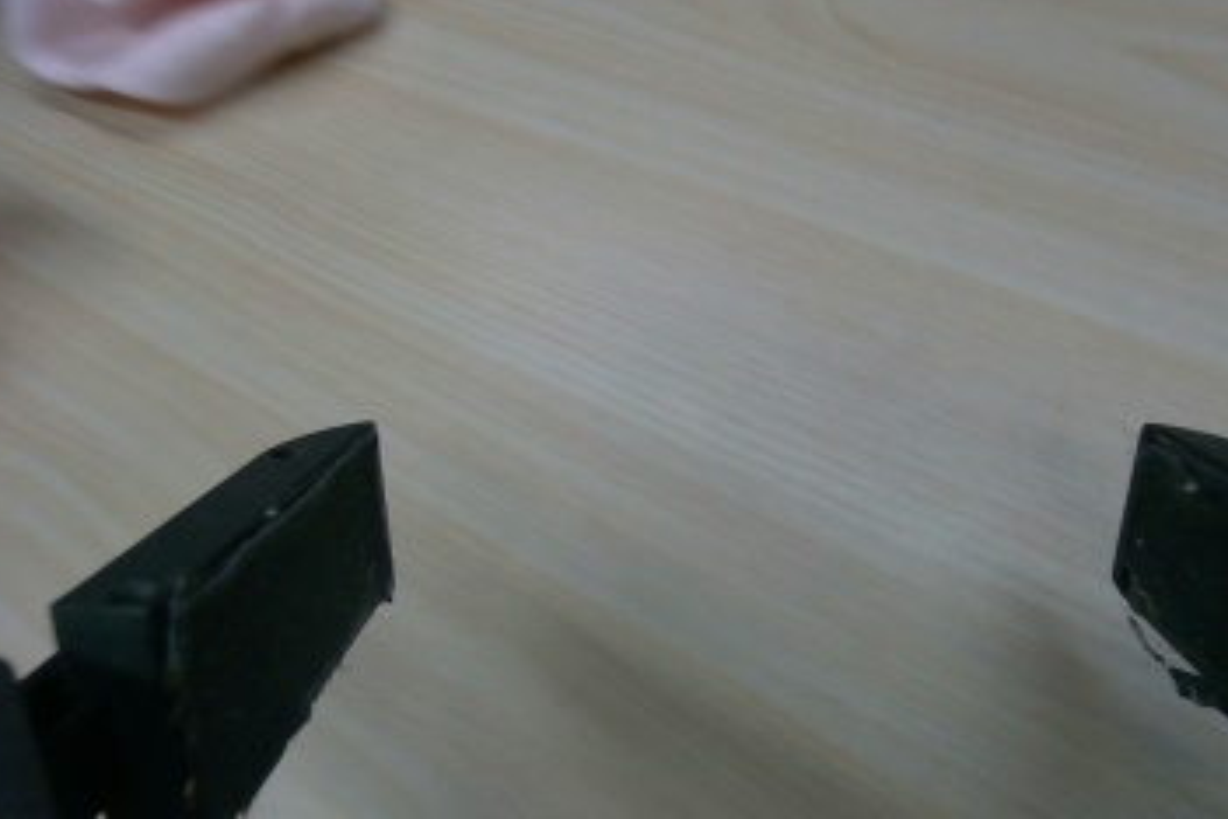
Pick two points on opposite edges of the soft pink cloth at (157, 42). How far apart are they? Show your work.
Physical size ≈ 8.0 cm
Edge pixels: (8, 42), (316, 42)
Size in pixels = 316 − 8 = 308 px
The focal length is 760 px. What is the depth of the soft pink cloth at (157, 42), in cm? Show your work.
Depth = focal length × physical size ÷ size in pixels = 760 × 8.0 ÷ 308 = 19.7 cm
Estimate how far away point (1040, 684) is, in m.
0.103
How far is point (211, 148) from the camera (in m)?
0.179
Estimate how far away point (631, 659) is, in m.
0.112
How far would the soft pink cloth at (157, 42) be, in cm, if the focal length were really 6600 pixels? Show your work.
Depth = focal length × physical size ÷ size in pixels = 6600 × 8.0 ÷ 308 = 171.4 cm
